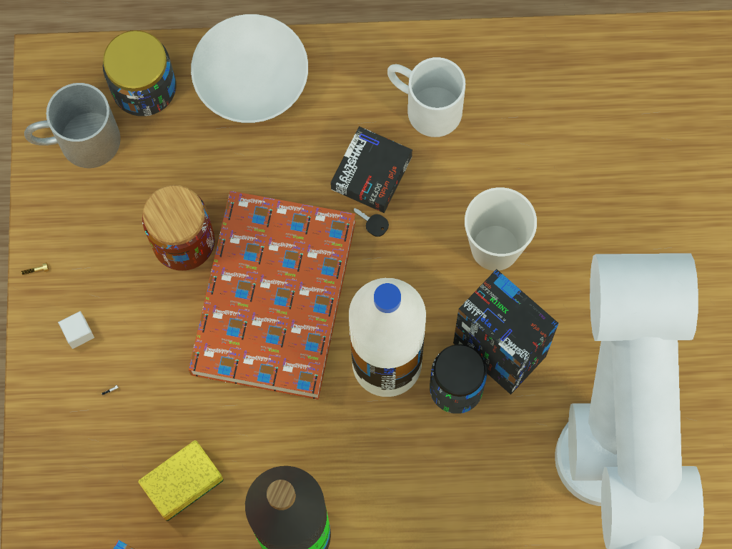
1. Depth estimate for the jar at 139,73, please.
2.20 m.
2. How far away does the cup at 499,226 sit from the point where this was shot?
2.23 m.
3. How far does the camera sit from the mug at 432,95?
2.29 m.
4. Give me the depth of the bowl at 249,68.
2.30 m.
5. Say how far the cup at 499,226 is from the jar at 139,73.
0.50 m.
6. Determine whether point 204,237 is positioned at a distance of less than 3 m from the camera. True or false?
True.
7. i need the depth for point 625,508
1.88 m.
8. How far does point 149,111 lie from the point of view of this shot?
2.27 m.
